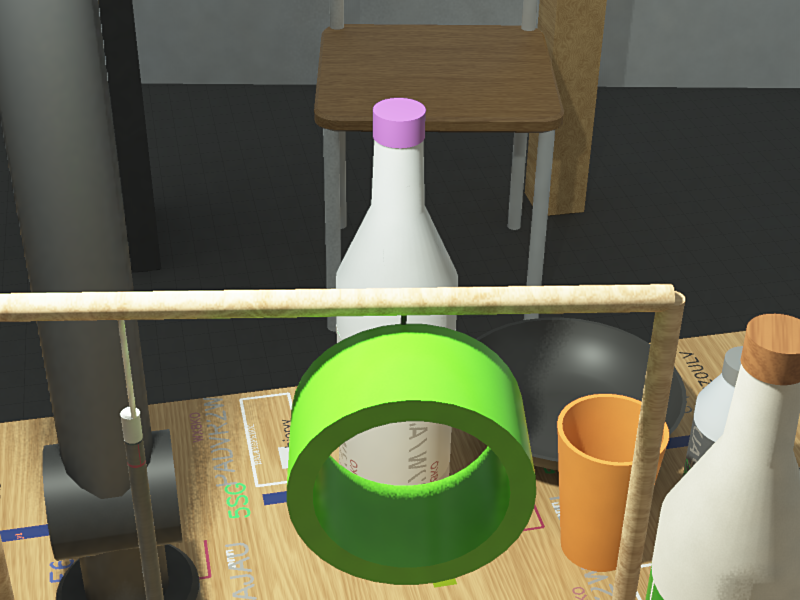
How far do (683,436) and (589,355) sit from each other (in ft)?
0.33

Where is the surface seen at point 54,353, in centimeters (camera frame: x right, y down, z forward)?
(-17.8, 2.8, 66.9)

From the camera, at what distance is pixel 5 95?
58.7cm

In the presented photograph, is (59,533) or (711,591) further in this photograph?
(59,533)

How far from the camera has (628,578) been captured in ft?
1.94

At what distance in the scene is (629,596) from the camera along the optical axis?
1.964 feet

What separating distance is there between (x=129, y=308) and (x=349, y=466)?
1.286 ft

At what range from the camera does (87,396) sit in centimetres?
68.0

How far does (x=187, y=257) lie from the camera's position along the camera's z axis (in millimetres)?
2724

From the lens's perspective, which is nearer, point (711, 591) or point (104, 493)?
point (711, 591)

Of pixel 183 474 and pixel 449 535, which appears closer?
pixel 449 535

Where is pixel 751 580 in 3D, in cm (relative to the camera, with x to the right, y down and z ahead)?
(16.2, 13.0, 60.1)

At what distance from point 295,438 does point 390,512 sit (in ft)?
0.23

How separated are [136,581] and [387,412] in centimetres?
34.9

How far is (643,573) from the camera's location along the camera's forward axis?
858mm

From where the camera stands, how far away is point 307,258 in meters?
2.73

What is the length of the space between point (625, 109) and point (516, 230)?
0.68m

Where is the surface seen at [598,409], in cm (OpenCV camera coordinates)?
(13.0, 7.2, 85.1)

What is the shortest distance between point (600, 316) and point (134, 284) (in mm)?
939

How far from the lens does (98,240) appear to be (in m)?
0.63

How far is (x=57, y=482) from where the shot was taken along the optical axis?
2.366 ft

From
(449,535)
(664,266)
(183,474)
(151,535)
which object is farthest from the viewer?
(664,266)

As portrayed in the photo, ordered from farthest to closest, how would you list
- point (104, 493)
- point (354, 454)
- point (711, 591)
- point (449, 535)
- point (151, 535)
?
point (354, 454) → point (104, 493) → point (711, 591) → point (151, 535) → point (449, 535)
